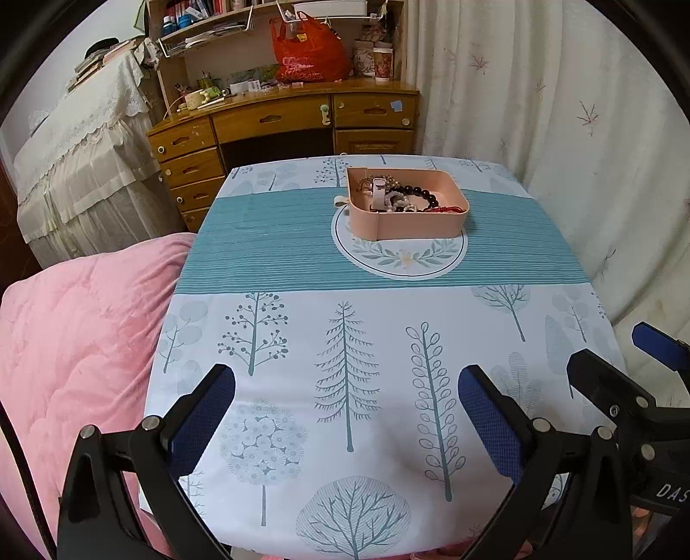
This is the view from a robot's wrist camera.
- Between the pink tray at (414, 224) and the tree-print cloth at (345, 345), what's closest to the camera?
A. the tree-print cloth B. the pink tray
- A.
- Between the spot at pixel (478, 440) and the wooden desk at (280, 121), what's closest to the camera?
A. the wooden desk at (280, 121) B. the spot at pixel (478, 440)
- B.
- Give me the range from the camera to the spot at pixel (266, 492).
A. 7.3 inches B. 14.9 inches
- A.
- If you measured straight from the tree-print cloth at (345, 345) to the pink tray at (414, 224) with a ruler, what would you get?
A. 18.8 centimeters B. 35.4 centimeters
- A.
